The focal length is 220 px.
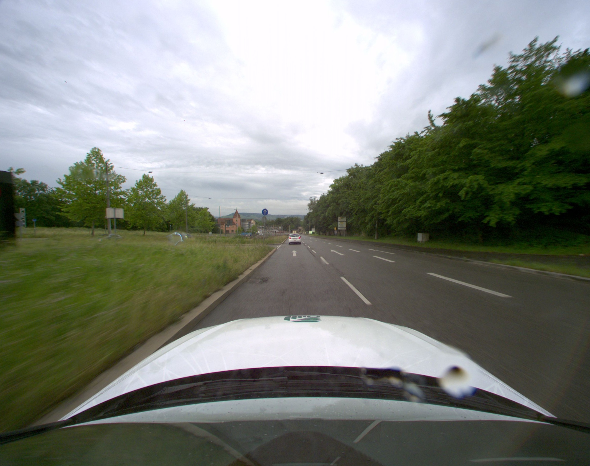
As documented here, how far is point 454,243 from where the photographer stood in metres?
17.1

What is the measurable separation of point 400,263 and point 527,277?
4.14 m

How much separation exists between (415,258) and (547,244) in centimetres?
768

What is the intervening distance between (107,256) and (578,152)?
2518cm

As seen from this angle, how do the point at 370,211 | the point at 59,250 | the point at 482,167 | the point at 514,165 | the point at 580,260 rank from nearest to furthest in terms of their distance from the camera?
the point at 59,250
the point at 580,260
the point at 514,165
the point at 482,167
the point at 370,211

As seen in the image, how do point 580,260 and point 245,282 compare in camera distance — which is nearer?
point 245,282

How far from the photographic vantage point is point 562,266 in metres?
7.12

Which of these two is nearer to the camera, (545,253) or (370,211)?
(545,253)

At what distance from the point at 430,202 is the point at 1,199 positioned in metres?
20.1

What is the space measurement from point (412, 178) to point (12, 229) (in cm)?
2246

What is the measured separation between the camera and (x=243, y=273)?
304 inches

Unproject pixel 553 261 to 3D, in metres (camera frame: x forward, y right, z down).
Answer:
(7.63, 8.78, 1.03)

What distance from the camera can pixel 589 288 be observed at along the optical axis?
5482mm

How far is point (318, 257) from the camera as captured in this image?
13337mm

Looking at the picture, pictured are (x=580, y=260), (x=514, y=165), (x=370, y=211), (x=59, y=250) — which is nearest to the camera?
(x=59, y=250)

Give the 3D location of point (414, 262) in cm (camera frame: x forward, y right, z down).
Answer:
(1066, 557, 144)

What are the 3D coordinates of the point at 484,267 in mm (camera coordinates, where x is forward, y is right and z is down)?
(8843, 7429, 1414)

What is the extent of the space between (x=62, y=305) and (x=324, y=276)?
612 cm

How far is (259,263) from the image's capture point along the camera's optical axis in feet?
33.2

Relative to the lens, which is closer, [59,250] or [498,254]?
[59,250]

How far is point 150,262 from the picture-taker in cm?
662

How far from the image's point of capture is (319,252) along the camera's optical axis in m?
16.1

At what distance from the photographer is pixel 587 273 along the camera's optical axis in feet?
21.2
